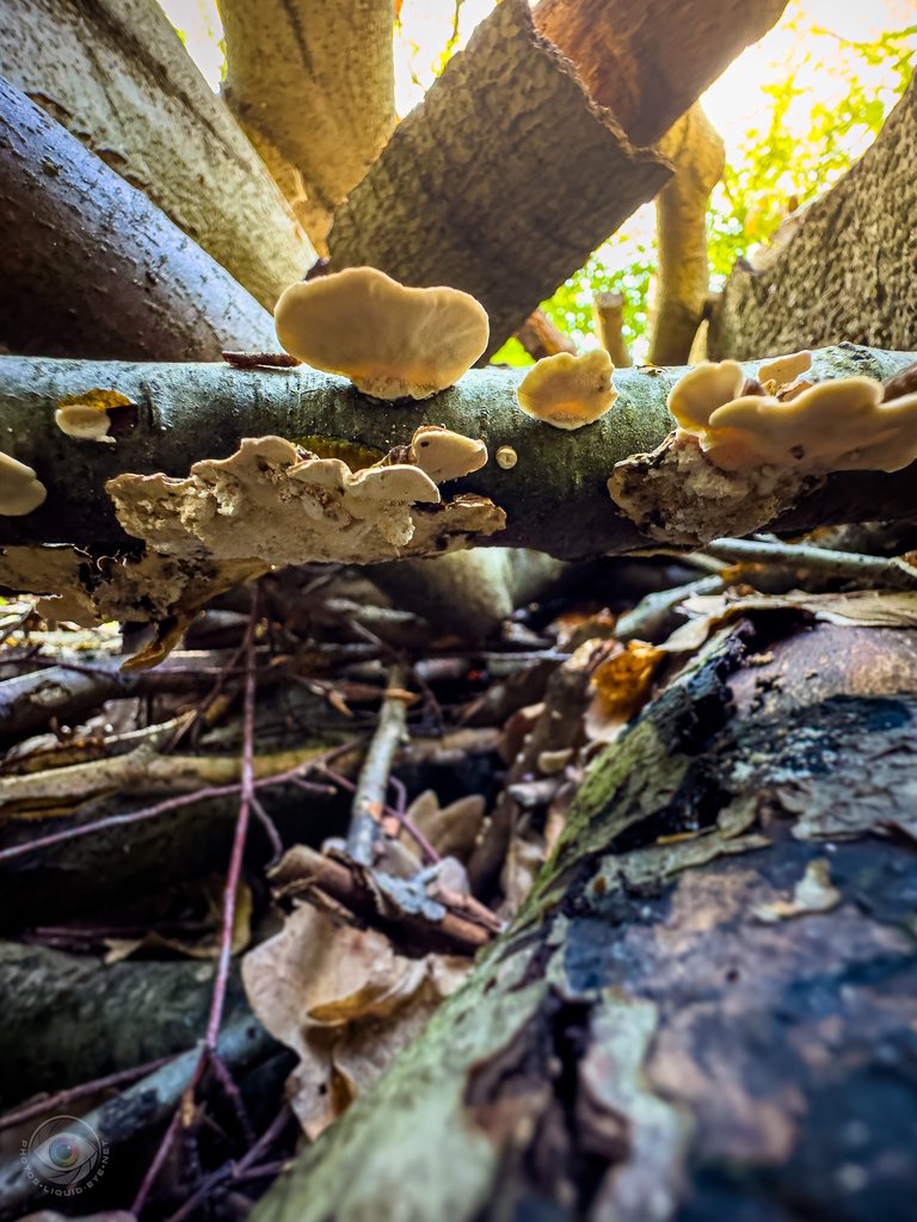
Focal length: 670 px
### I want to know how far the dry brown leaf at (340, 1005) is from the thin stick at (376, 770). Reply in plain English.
Around 4.2 in, point to point.

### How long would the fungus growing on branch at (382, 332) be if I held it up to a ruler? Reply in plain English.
I'd put the fungus growing on branch at (382, 332) at 1.9 in.

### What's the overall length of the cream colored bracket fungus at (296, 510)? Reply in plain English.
close to 3.5 in

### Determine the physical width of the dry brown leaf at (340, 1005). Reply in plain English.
My estimate is 2.3 in.

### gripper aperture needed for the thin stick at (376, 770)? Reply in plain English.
Maybe 0.5 in.

